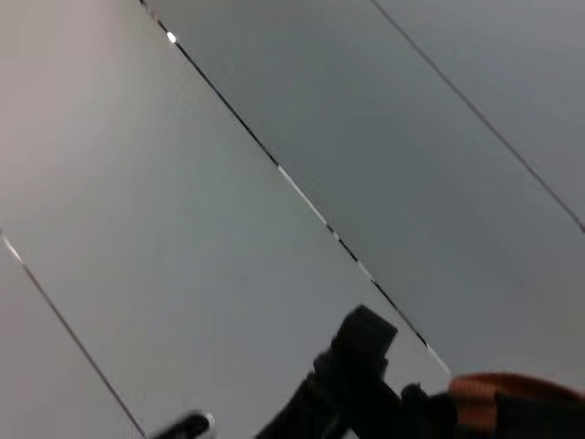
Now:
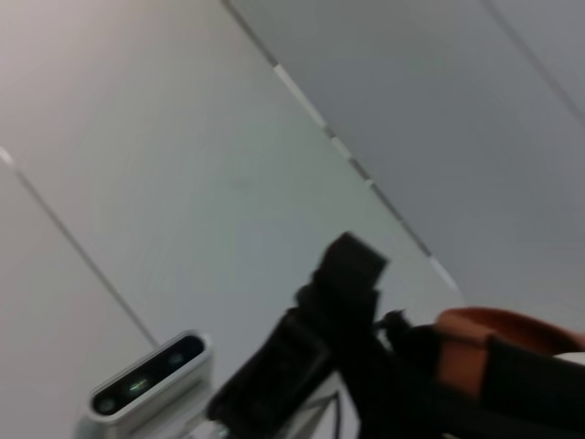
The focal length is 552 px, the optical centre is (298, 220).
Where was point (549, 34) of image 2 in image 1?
[533, 135]
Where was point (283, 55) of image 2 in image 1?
[286, 157]
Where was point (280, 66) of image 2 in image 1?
[282, 167]
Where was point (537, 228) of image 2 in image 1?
[538, 318]
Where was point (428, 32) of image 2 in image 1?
[420, 135]
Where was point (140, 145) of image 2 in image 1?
[148, 241]
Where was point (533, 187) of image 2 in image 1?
[530, 277]
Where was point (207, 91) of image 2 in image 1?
[213, 190]
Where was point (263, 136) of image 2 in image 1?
[267, 232]
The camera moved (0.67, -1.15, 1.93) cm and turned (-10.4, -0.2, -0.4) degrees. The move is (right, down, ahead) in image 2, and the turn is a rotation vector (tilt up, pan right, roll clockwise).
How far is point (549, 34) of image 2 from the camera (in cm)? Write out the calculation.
Same point in image 1: (533, 135)
Lens distortion: small
Corrected for the turn = (533, 135) rotated by (10.4, 0.2, 0.4) degrees = (547, 30)
Parallax in y = 30 - 34 = -4 px, too small to triangulate
Estimated depth: about 49.1 cm
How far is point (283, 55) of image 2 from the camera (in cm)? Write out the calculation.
Same point in image 1: (286, 157)
Lens distortion: small
Corrected for the turn = (286, 157) rotated by (10.4, 0.2, 0.4) degrees = (288, 52)
Parallax in x = 288 - 283 = 5 px, too small to triangulate
Estimated depth: about 81.0 cm
